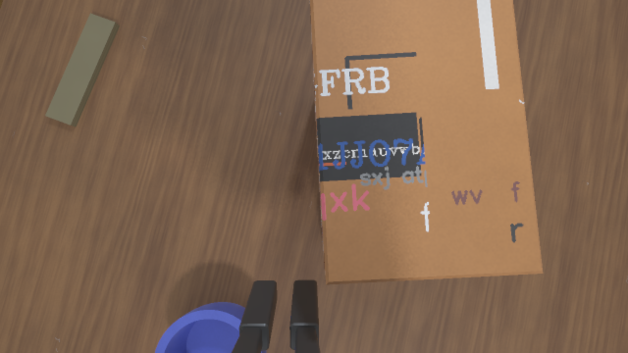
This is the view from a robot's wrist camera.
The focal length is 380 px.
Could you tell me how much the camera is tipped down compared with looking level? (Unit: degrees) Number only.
85

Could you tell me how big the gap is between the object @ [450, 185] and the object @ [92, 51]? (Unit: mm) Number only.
127

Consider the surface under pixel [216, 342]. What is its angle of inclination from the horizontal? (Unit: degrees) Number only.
0

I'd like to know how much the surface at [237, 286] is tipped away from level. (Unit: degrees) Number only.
0

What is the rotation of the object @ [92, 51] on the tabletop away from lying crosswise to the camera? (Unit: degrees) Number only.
70

